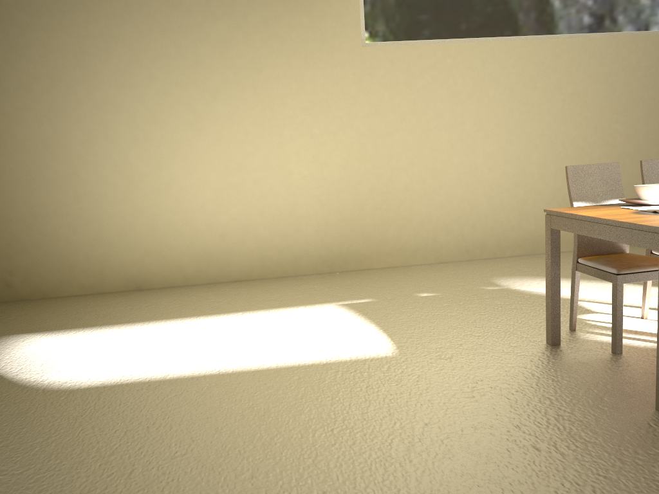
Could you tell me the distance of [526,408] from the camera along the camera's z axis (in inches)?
99.9

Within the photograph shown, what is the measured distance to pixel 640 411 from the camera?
2.43 meters

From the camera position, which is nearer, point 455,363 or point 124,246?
point 455,363

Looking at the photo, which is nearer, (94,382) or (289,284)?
(94,382)

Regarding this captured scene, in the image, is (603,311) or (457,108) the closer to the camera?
(603,311)

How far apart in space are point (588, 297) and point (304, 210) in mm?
2717

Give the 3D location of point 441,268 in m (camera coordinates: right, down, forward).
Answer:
(1.12, 0.22, 5.70)

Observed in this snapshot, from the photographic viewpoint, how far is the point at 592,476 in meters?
1.98

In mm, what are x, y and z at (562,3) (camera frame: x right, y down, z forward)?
(2386, -2498, 5854)

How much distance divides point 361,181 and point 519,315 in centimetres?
233

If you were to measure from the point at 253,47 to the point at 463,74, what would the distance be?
2093 millimetres

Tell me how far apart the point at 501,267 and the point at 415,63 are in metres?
2.18

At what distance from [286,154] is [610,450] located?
13.5ft

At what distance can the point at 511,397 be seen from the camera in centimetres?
266

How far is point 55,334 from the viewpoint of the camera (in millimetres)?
4237

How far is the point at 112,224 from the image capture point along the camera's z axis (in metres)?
5.47

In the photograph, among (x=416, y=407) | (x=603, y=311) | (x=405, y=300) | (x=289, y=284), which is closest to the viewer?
(x=416, y=407)

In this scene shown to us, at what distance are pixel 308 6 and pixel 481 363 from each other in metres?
3.87

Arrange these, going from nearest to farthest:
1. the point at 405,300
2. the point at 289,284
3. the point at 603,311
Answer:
the point at 603,311 < the point at 405,300 < the point at 289,284

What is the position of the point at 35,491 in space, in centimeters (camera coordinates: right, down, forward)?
(-109, 91, 212)

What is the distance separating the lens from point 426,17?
18.7 feet

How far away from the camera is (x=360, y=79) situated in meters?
5.58

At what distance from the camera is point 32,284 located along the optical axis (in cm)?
545
